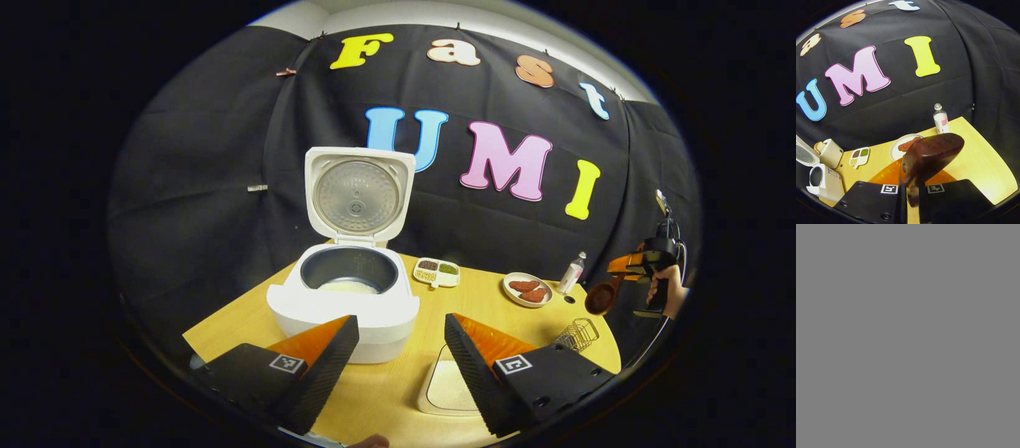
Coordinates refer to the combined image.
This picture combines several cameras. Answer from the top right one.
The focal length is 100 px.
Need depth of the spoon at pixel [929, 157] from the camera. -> 1.9 in
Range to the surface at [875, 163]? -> 17.7 in
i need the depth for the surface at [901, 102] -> 24.4 in
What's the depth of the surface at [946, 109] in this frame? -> 28.3 in
